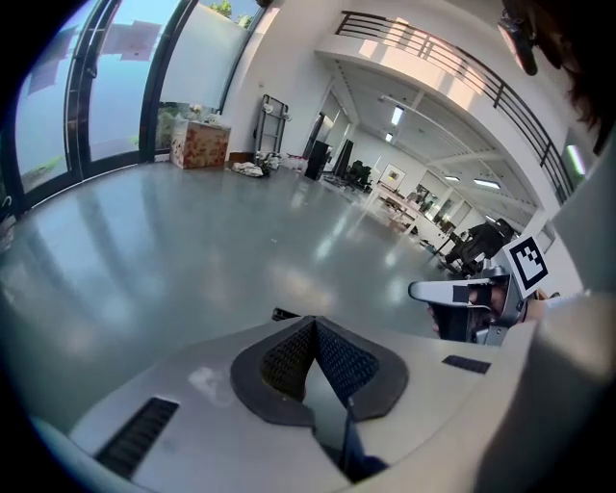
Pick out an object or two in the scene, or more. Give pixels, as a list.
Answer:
- nozzle (284, 315)

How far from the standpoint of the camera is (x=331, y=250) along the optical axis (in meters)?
1.048

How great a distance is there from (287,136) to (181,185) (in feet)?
8.105

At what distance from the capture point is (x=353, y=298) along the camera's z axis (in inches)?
30.53

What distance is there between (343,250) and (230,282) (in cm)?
81.2

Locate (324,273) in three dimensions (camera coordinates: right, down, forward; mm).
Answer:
(85, 165, 837)

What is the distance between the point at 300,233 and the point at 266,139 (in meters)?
2.046

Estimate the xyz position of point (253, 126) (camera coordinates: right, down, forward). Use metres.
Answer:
(-0.876, -1.848, 1.800)

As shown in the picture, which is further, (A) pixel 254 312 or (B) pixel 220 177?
(B) pixel 220 177

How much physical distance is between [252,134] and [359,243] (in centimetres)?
228.8

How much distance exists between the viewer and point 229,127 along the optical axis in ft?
4.423

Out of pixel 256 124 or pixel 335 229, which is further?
pixel 256 124

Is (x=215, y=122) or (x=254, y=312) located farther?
(x=215, y=122)

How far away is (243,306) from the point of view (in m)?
0.523

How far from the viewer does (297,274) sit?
0.758 m

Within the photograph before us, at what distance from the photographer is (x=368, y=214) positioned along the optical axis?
237.2cm

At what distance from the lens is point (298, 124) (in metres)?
2.639

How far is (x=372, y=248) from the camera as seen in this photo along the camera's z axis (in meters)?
1.352
